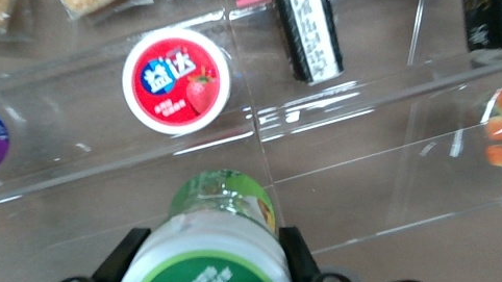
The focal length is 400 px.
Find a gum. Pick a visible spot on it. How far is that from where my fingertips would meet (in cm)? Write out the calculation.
Where the fingertips would meet: at (217, 241), depth ≈ 15.5 cm
Gum: at (208, 275), depth ≈ 11.3 cm
Forward = object depth - fingertip depth = 11.3 - 15.5 = -4.2 cm
Right of the fingertips ≈ 0.0 cm
Down from the fingertips ≈ -0.5 cm
Distance = √(forward² + right² + down²) = √((-4.2)² + 0.0² + (-0.5)²) = 4.2 cm
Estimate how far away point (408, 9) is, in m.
0.366
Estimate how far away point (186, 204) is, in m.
0.154
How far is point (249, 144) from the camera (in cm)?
37.5
